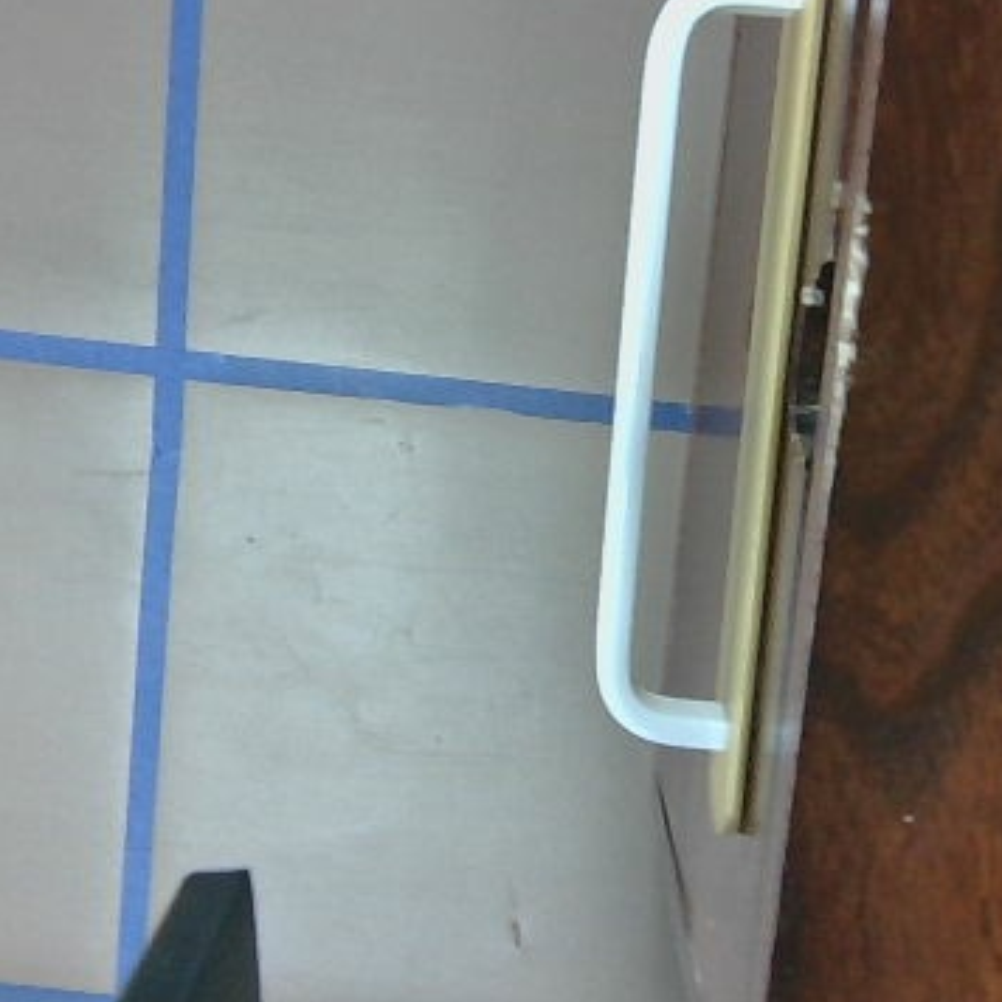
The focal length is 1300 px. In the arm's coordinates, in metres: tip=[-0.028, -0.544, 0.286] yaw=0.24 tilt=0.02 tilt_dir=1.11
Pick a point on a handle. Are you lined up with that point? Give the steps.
Handle: pixel (682, 721)
Where the gripper would land: (597, 629)
Error right in the picture ≈ 0.018 m
Error up in the picture ≈ -0.022 m
Picture right, in the arm's axes = (cos(yaw), sin(yaw)) = (cos(0.24), sin(0.24)) = (0.971, 0.238)
Picture up, in the arm's axes = (-sin(yaw), cos(yaw)) = (-0.238, 0.971)
Move = error right * picture right + error up * picture up = 0.018 * (0.971, 0.238) + (-0.022) * (-0.238, 0.971) = (0.023, -0.017) m
New position = tip + move = (-0.028, -0.544) + (0.023, -0.017) = (-0.005, -0.561) m
Distance to move = sqrt(0.023^2 + (-0.017)^2) = 0.029 m
Lined up (within 0.02 m)? 0.029 >= 0.02, so no
